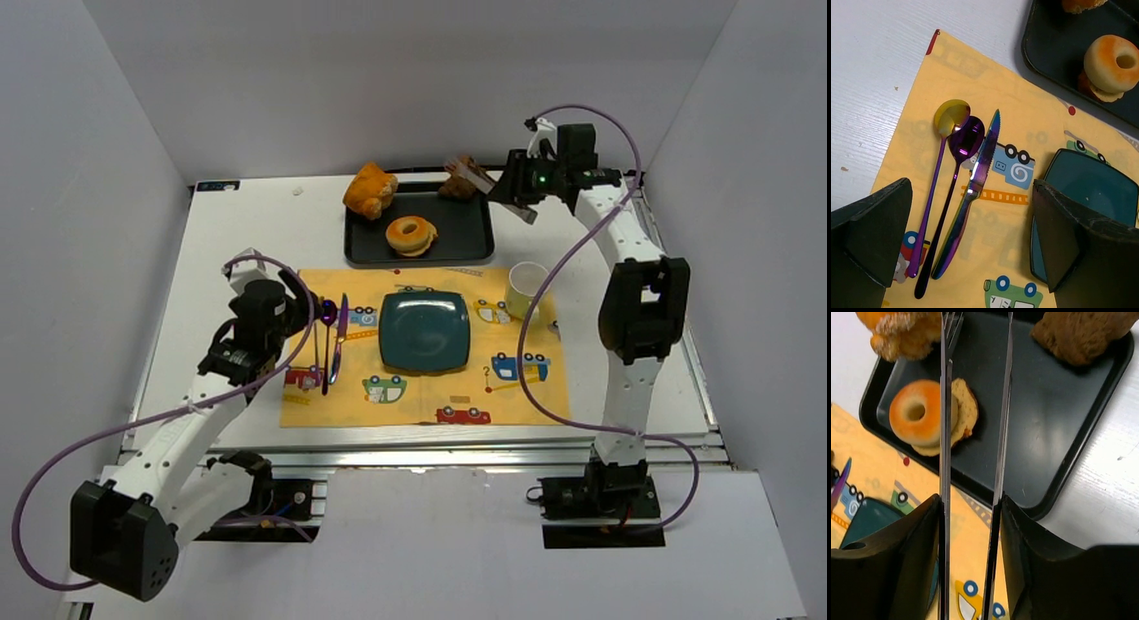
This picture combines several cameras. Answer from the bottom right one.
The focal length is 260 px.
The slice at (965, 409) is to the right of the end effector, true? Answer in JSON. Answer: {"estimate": false}
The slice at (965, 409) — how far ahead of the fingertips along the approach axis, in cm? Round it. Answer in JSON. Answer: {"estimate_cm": 18}
